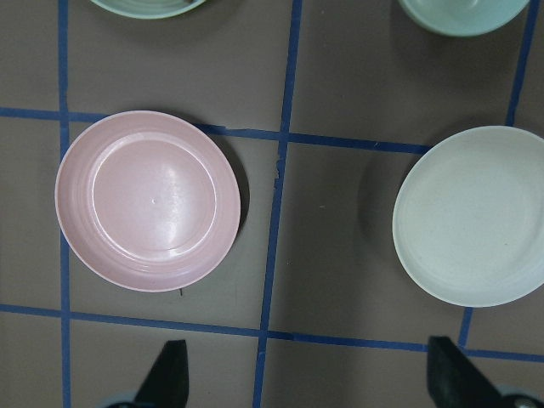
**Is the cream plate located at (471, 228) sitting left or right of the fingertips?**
right

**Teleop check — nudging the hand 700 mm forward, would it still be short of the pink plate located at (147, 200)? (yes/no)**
no

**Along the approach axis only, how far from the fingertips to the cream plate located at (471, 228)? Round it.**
It's 29 cm.

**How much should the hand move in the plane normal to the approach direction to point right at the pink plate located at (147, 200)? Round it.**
Move 16 cm to the left and 3 cm up.

